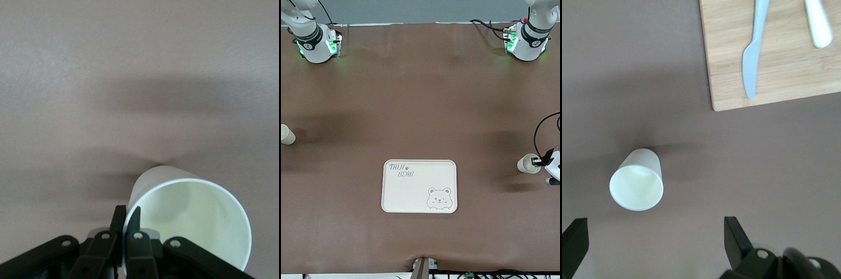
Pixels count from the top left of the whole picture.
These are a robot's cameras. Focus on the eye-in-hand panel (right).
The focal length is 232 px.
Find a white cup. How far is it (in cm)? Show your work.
Position in the image: (637, 180)
Endpoints: (635, 149), (635, 210)
Apparent size = 210 − 149 = 61 px
True size ≈ 9.5 cm
Depth = focal length × true size / apparent size = 232 × 9.5 / 61 = 36.1 cm
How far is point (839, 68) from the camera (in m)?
0.333
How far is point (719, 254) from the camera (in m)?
0.466
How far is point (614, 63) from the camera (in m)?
0.342
